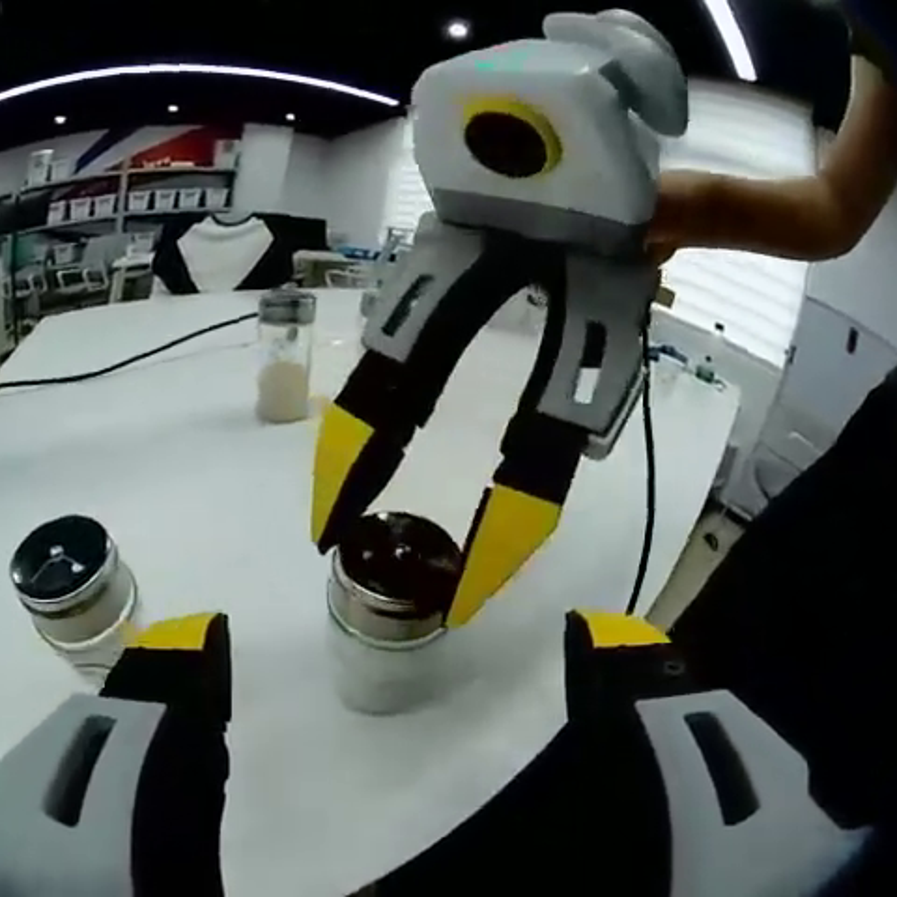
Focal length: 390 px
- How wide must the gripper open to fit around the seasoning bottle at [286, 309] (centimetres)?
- 4.8 centimetres
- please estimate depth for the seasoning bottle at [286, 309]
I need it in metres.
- 0.323 metres
